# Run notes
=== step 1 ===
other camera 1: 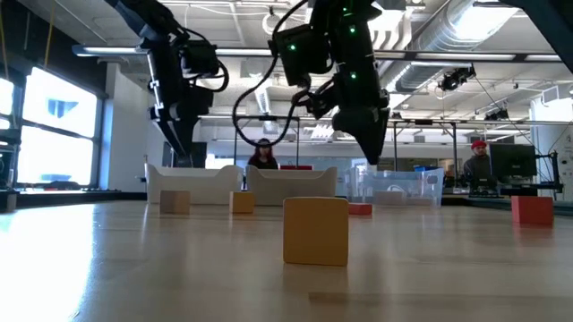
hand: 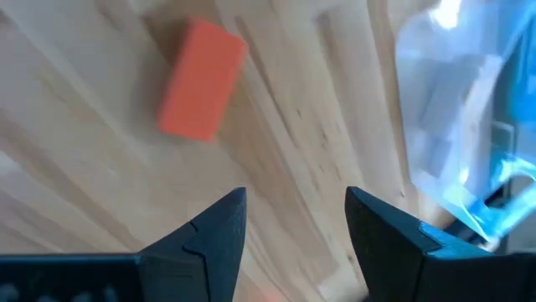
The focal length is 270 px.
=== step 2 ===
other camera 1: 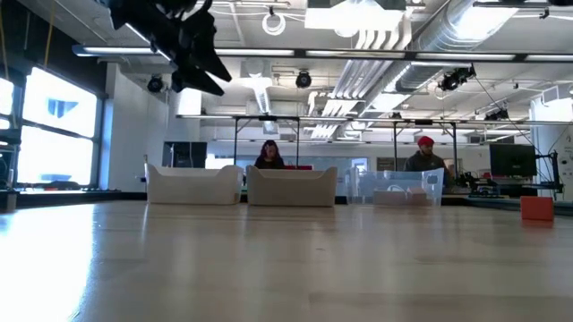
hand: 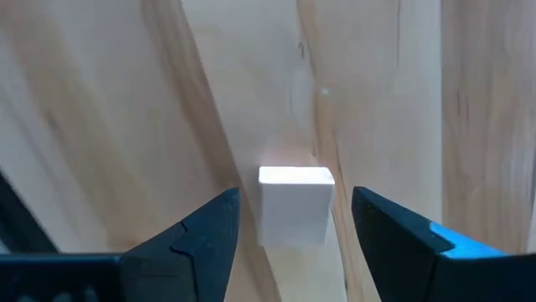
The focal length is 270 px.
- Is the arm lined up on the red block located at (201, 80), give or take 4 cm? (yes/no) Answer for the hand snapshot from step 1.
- No
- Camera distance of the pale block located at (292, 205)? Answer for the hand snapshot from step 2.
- 11.0 cm
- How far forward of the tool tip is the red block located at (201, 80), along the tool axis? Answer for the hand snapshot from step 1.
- 5.1 cm
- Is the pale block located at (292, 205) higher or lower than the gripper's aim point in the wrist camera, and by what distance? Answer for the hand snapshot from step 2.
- Down by 0.3 cm
